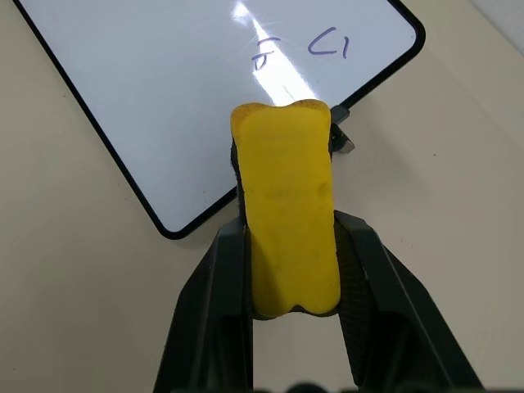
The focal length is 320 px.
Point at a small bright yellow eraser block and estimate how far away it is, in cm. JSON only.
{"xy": [284, 161], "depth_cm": 8.8}
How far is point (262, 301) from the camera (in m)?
0.08
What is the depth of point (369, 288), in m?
0.07
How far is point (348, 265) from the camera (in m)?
0.08
